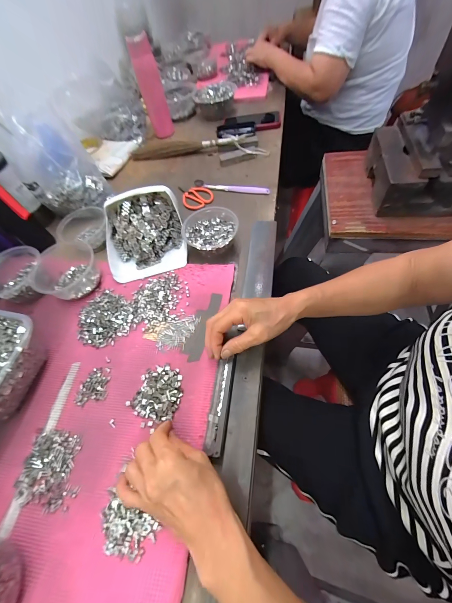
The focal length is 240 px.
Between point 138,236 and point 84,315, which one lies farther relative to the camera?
point 138,236

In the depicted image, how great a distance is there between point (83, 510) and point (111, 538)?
49 mm

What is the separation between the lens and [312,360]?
978 millimetres

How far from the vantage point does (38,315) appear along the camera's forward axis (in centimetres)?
45.0

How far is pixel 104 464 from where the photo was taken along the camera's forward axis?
0.314 meters

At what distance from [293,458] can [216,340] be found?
23.9 cm

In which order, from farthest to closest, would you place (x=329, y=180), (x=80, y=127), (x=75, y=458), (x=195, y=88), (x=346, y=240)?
(x=195, y=88)
(x=80, y=127)
(x=329, y=180)
(x=346, y=240)
(x=75, y=458)

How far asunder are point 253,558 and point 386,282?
1.109ft

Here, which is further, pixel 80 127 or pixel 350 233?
pixel 80 127

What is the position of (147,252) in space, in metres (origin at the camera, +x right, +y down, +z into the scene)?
(-0.152, -0.094, 0.470)

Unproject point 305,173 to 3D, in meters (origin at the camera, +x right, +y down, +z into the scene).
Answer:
(0.340, -0.543, 1.042)

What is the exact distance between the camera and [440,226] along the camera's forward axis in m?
0.478

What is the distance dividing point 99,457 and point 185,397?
0.429 ft

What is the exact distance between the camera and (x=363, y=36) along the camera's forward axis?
679 millimetres

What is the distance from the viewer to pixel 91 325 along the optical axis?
406 mm

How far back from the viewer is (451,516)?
0.614 feet

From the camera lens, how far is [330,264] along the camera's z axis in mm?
590

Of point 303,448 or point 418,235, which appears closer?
point 303,448

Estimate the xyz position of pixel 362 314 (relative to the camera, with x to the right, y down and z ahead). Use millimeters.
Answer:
(207, 19, 373)

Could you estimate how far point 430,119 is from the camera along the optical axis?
1.365 feet

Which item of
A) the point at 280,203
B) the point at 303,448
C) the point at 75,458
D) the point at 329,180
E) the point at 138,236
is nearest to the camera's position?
the point at 75,458

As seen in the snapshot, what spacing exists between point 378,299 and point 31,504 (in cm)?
51.8

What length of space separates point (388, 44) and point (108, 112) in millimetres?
843
